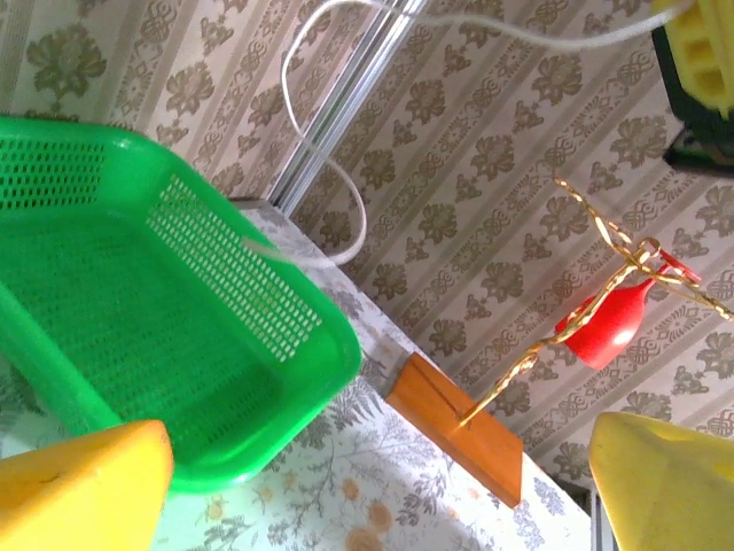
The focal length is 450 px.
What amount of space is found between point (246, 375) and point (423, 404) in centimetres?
24.5

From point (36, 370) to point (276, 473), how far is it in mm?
211

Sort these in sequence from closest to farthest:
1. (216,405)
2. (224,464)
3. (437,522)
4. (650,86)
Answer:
1. (224,464)
2. (216,405)
3. (437,522)
4. (650,86)

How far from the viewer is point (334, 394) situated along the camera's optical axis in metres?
0.38

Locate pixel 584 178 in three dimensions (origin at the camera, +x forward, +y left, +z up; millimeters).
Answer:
(635, -305, 140)

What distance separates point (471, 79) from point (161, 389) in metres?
0.59

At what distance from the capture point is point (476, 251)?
0.72m

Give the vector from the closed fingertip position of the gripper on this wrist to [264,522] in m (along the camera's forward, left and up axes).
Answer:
(0.271, 0.090, -0.168)

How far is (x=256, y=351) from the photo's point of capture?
48.9 cm

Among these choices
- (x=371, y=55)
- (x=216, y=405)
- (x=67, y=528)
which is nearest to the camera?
(x=67, y=528)

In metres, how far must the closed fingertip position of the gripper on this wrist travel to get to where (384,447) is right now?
0.45

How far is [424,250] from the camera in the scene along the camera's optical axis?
2.492 ft

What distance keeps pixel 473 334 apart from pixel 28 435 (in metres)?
0.60

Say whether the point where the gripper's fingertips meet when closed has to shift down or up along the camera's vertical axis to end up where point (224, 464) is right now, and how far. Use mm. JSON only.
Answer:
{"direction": "down", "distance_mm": 84}

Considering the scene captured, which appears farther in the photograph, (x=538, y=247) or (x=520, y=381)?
(x=520, y=381)

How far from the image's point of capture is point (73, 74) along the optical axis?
1.360 feet

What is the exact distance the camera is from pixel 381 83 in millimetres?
735

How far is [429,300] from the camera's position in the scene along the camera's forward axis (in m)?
0.77

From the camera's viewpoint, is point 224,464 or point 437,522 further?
point 437,522

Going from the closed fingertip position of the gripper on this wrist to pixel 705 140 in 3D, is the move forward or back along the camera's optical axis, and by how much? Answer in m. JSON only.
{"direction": "forward", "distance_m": 0.065}

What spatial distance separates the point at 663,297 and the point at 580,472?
30.9 centimetres

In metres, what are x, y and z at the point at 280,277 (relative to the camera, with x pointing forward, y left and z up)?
(0.483, 0.098, -0.001)

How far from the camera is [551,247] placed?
67.2 cm

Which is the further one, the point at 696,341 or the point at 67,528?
the point at 696,341

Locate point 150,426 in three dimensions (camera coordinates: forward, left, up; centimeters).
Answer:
(8.9, 4.4, -3.0)

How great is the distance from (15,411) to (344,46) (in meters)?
0.62

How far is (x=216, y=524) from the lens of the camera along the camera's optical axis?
13.47 inches
